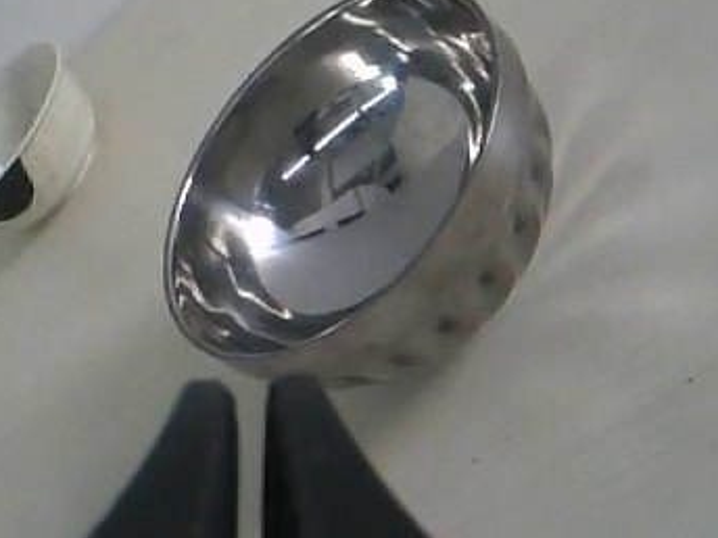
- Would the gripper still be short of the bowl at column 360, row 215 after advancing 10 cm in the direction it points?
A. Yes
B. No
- A. Yes
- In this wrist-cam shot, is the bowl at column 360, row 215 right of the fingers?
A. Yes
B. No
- A. Yes
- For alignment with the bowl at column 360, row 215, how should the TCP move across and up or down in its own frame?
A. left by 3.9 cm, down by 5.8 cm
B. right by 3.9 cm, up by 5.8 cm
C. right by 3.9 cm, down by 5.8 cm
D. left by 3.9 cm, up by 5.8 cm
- C. right by 3.9 cm, down by 5.8 cm
